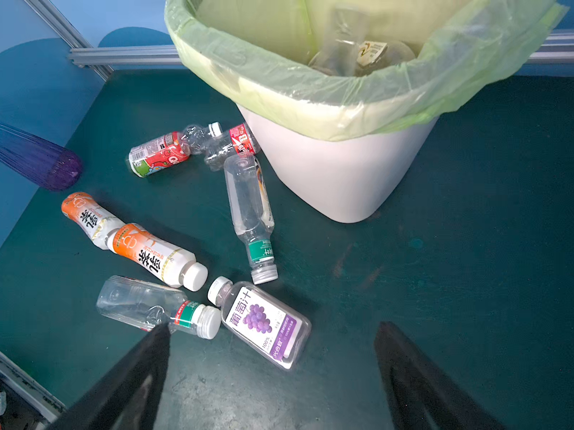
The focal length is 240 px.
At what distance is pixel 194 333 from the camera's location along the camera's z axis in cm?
35.4

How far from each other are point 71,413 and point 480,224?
1.487 feet

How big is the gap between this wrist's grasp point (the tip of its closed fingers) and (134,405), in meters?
0.047

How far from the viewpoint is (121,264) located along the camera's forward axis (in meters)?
0.465

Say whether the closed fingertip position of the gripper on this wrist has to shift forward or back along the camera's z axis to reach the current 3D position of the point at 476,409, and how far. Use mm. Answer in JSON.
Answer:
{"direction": "back", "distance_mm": 33}

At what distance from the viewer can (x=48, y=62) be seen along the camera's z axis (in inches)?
23.01

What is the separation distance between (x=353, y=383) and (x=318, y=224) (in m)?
0.210

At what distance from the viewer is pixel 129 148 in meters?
0.574

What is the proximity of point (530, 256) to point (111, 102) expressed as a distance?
0.964m

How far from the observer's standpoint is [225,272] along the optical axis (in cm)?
41.9

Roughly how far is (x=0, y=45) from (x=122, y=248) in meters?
0.588

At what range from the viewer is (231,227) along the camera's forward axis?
44.6 cm

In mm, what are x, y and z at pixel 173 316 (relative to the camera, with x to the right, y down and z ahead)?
(-171, 141, 360)

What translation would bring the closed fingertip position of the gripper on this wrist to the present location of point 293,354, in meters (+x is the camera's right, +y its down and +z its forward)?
(0.015, 0.123, 0.227)

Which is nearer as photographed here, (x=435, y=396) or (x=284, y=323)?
(x=435, y=396)

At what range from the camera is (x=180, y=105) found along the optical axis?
0.585 m

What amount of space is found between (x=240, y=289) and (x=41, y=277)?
0.482 m

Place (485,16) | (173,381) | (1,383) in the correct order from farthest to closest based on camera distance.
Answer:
(1,383) → (173,381) → (485,16)

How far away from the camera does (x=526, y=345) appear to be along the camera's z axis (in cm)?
32.0

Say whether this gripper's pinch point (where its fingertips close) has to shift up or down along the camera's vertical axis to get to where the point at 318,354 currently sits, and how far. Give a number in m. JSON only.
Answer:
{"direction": "down", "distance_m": 0.138}

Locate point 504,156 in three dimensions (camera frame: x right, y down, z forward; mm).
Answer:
(332, -86, 394)

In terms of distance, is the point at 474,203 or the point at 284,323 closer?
the point at 284,323

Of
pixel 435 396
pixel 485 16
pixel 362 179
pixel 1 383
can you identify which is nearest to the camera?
pixel 435 396

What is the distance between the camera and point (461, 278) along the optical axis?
35.3 centimetres

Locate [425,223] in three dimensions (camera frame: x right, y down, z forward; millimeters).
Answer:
(207, 11, 384)

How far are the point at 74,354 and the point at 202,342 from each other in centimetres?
25.6

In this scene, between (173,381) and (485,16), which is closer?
(485,16)
